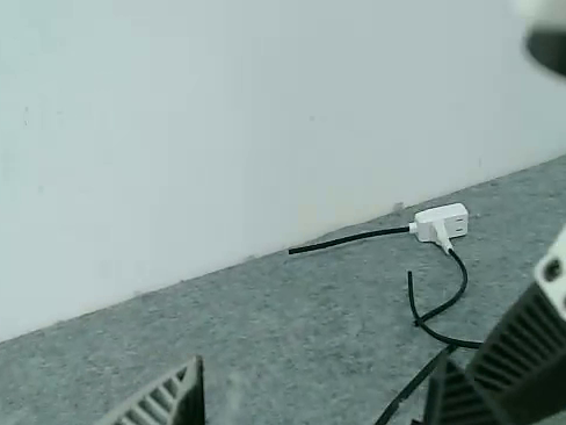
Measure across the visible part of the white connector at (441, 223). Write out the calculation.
Physical span ≈ 5.0 cm
Endpoints: (424, 241), (461, 204)
Span in the image = sqrt((461 - 424)^2 + (241 - 204)^2) = 52 px
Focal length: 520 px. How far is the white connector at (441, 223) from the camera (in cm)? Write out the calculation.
Depth = focal length * physical span / span in the image = 520 * 5.0 / 52 = 50.0 cm
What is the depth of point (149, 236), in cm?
50.6
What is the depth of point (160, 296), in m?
0.515
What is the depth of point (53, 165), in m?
0.445
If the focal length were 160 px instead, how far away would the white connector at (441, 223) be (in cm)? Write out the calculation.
Depth = focal length * physical span / span in the image = 160 * 5.0 / 52 = 15.4 cm
